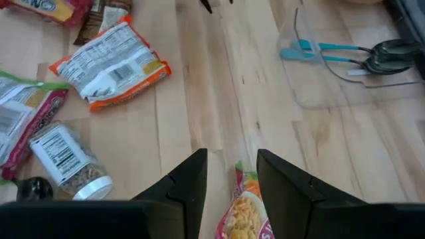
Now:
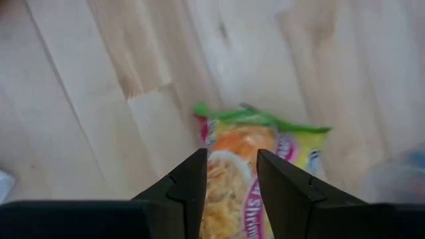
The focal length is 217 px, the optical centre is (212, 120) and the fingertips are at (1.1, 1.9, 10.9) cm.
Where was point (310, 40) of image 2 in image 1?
[313, 140]
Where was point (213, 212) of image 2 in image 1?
[236, 237]
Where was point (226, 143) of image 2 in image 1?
[253, 188]
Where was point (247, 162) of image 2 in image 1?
[264, 204]
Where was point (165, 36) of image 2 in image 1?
[223, 122]
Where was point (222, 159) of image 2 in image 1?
[249, 198]
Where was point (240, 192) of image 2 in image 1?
[257, 226]
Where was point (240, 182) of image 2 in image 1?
[258, 219]
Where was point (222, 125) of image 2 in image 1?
[251, 177]
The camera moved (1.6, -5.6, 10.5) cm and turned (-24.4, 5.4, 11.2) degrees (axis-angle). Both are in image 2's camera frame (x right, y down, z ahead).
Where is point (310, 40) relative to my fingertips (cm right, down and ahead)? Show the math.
Match in image 1: (313, 140)
Lens distortion: small
With the camera's turn undone = (313, 140) rotated by (24.4, -5.4, -11.2) degrees = (288, 27)
Disparity in x = 288 - 310 = -22 px
Pixels from centre = 288 - 212 = 76 px
Depth = (focal length * move right - pixels from centre * move ahead) / disparity = (217 * 1.6 - 76 * 10.5) / (-22) = (347.2 - 798) / (-22) = -450.8 / (-22) = 20.5 cm
Right of the camera = (x - centre x) * depth / focal length = (310 - 212) * 20.5 / 217 = 9.3 cm
Down from the camera = (y - centre y) * depth / focal length = (40 - 120) * 20.5 / 217 = -7.6 cm
From the fingertips = (right, down, depth) - fingertips = (9.3, -7.6, 20.5) - (1.1, 1.9, 10.9) = (8.2, -9.5, 9.6) cm
Would the fingertips close on that exact spot? no
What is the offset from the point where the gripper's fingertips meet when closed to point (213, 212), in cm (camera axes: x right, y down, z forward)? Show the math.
Match in image 1: (236, 237)
Lens distortion: small
With the camera's turn undone = (236, 237) rotated by (24.4, -5.4, -11.2) degrees = (225, 131)
Disparity in y = 131 - 212 = -81 px
Pixels from centre = 131 - 120 = 11 px
Depth = (focal length * move down - pixels from centre * move ahead) / disparity = (217 * (-5.6) - 11 * 10.5) / (-81) = (-1215.2 - 115.5) / (-81) = -1330.7 / (-81) = 16.4 cm
Right of the camera = (x - centre x) * depth / focal length = (213 - 212) * 16.4 / 217 = 0.1 cm
Down from the camera = (y - centre y) * depth / focal length = (212 - 120) * 16.4 / 217 = 7.0 cm
From the fingertips = (right, down, depth) - fingertips = (0.1, 7.0, 16.4) - (1.1, 1.9, 10.9) = (-1.0, 5.1, 5.5) cm
Would the fingertips close on that exact spot? no
